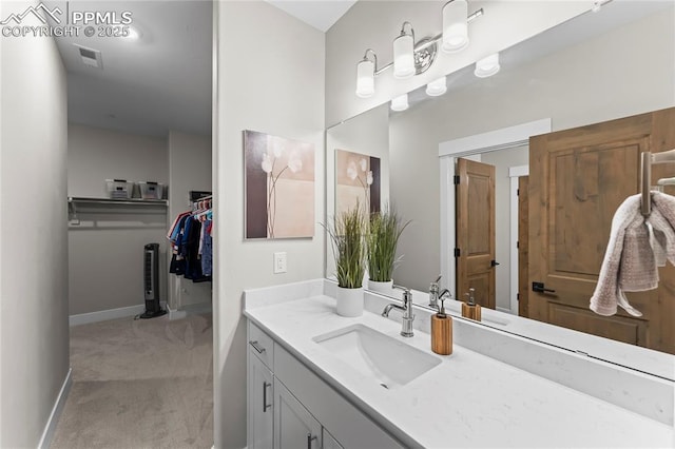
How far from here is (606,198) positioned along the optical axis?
31.9 inches

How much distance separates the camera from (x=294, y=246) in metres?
1.77

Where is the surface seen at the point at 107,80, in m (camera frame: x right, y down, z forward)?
(-2.03, -1.27, 2.53)

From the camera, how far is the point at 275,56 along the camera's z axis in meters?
1.68

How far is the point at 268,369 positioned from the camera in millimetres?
1297

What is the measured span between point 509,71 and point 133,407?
118 inches

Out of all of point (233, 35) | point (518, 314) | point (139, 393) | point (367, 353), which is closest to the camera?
point (518, 314)

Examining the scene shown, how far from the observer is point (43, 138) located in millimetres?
1696

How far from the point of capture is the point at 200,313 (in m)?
4.14

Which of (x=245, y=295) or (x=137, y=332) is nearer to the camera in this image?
(x=245, y=295)

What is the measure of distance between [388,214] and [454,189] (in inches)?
14.5

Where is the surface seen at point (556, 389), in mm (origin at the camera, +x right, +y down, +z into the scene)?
(639, 482, 837)

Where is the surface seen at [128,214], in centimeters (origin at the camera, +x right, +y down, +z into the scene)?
(-290, -14, 398)

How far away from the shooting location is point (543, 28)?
93cm

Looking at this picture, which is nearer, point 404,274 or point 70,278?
point 404,274

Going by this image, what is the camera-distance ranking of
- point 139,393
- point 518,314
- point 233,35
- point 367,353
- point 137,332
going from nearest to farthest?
point 518,314
point 367,353
point 233,35
point 139,393
point 137,332

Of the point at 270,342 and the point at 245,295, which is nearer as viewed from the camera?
the point at 270,342

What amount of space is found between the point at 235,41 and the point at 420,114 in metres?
1.05

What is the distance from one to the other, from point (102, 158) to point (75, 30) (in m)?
2.42

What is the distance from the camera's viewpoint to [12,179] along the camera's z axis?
124 cm

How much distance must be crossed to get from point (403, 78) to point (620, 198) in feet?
3.17

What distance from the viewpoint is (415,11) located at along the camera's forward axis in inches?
52.4

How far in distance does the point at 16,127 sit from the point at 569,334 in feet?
7.63
